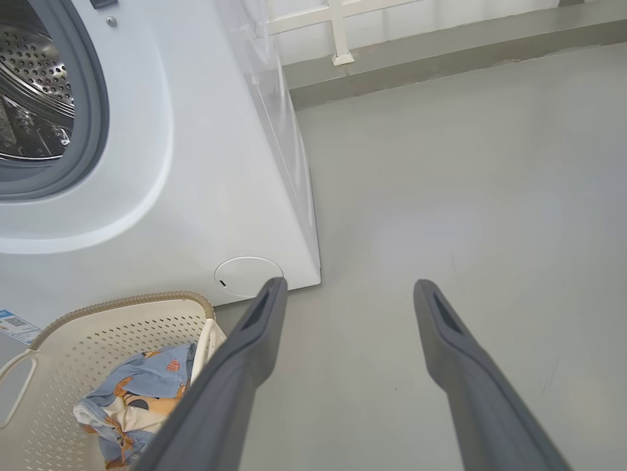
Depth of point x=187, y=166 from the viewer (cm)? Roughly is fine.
about 36 centimetres
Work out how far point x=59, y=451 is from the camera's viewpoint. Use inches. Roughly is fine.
about 17 inches
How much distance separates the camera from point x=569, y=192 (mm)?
about 569 millimetres
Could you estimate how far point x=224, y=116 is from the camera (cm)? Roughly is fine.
about 32 centimetres
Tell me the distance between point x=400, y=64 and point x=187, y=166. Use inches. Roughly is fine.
about 33 inches
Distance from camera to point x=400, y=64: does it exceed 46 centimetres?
yep
